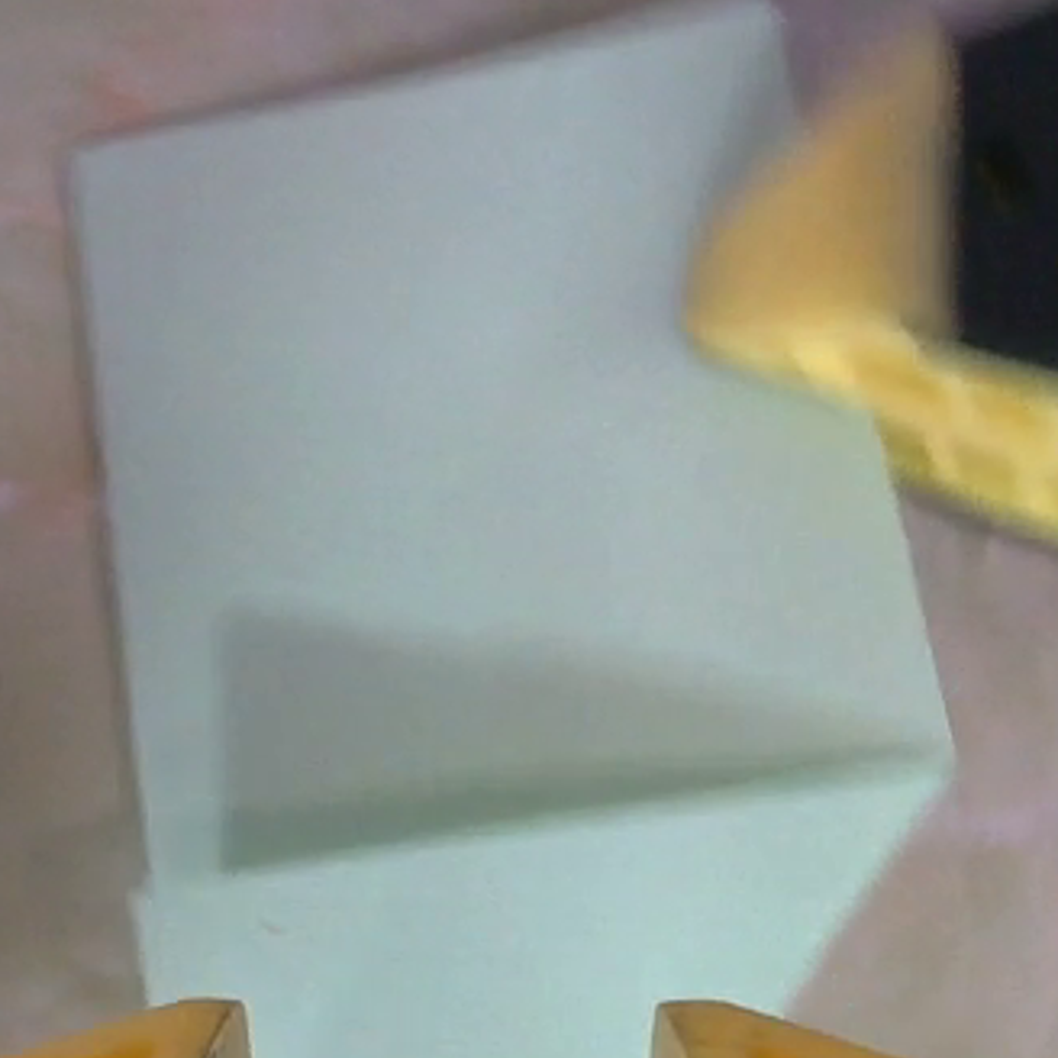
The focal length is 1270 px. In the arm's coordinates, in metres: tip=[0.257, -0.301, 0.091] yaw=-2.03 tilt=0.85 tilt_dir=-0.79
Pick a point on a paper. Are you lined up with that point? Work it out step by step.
Paper: pixel (469, 556)
Spot straight below the gripper: (264, 970)
Error right in the picture ≈ 0.021 m
Error up in the picture ≈ 0.052 m
Picture right, in the arm's axes = (cos(yaw), sin(yaw)) = (cos(-2.03), sin(-2.03)) = (-0.443, -0.896)
Picture up, in the arm's axes = (-sin(yaw), cos(yaw)) = (0.896, -0.443)
Move = error right × picture right + error up × picture up = 0.021 × (-0.443, -0.896) + 0.052 × (0.896, -0.443) = (0.037, -0.042) m
Target = tip + move = (0.257, -0.301) + (0.037, -0.042) = (0.294, -0.343) m
Length of the move = √(0.037² + (-0.042)²) = 0.056 m
Lined up (within 0.02 m)? 0.056 ≥ 0.02, so no
